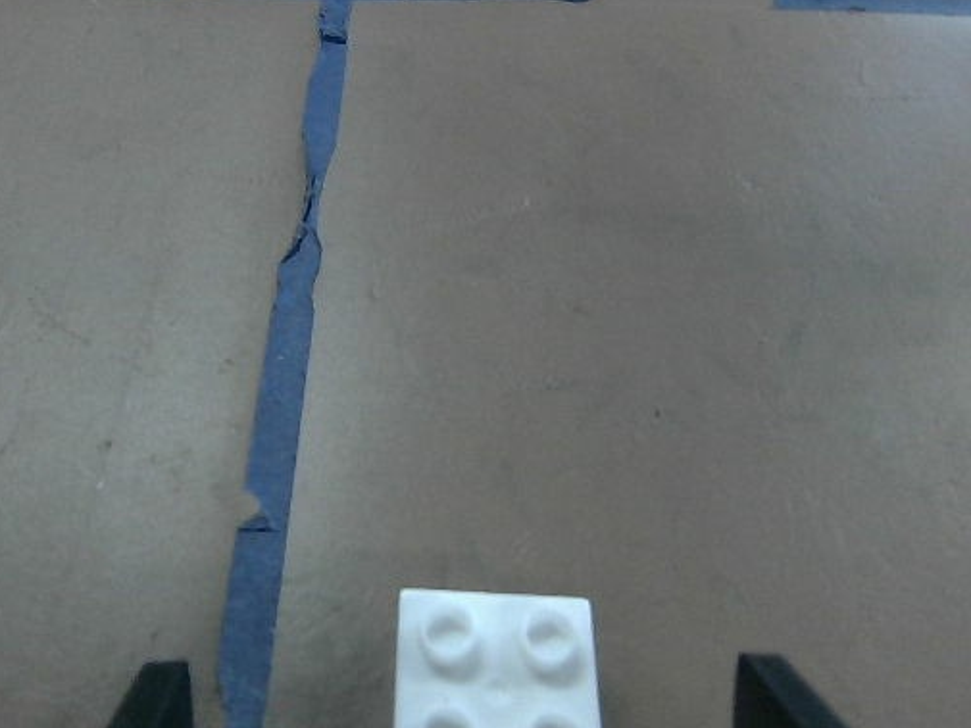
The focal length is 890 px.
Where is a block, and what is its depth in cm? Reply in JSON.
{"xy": [497, 723], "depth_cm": 13.5}
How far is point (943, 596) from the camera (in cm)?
16.6
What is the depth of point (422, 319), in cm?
20.5
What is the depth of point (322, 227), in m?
0.221
